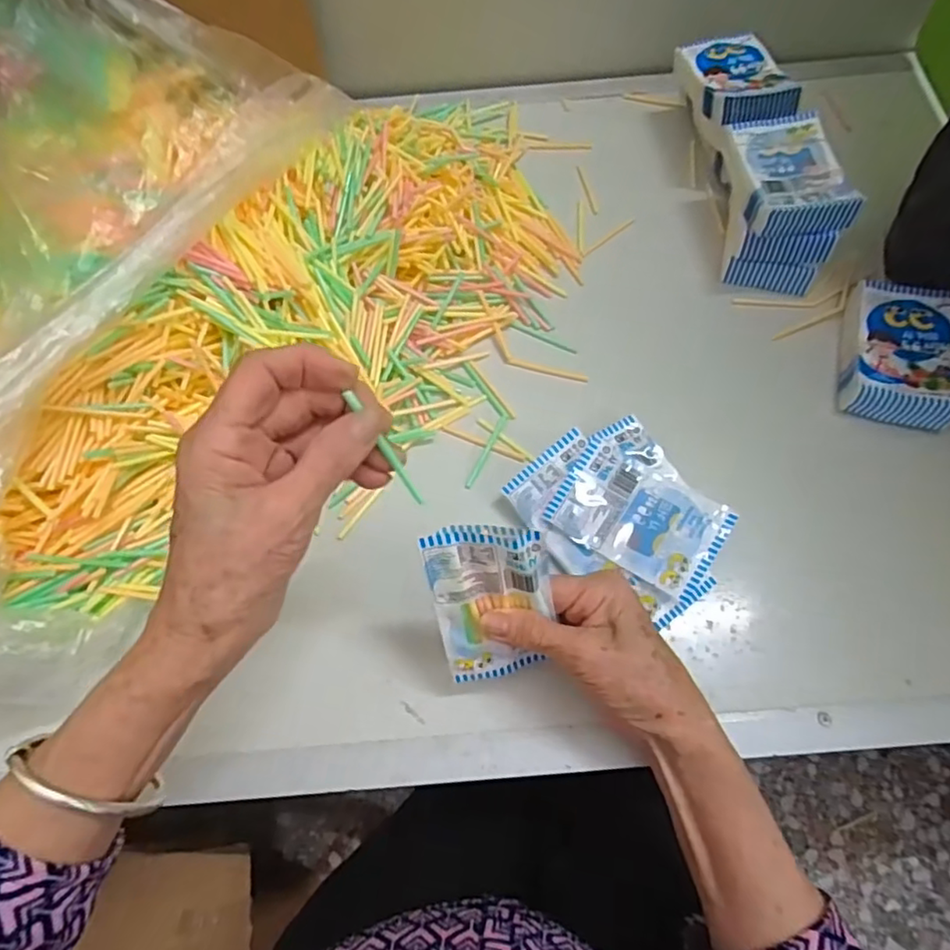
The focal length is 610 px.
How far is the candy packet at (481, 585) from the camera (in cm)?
32.6
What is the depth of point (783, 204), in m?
0.451
